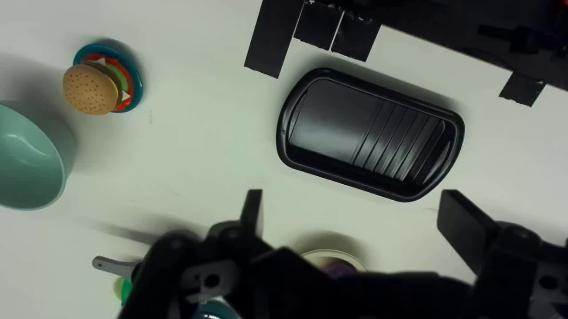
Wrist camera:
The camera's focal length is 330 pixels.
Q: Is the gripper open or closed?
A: It is open.
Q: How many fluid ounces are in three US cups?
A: Three US cups hold 24 US fluid ounces.
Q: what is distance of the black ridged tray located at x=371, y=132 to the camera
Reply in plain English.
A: It's roughly 47.8 centimeters from the lens.
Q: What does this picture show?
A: It shows a white surface seen from a gripper's camera, with a black tray, a toy burger, a green bowl and some partly hidden items.
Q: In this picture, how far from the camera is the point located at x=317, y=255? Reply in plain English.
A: Somewhere near 56.9 centimeters.
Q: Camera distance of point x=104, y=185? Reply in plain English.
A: It's 56.2 centimeters away.
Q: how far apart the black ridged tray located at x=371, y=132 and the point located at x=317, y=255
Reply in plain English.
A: About 23.7 centimeters, straight-line.
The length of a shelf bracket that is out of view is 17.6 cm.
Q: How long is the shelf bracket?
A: 17.6 cm
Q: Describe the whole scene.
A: A black tray with ridges across part of its base sits on a white surface. To the left are a toy burger and a green bowl, and a few partly hidden items lie near the bottom edge. Dark gripper parts reach in from the bottom, and a dark structure fills the upper right.
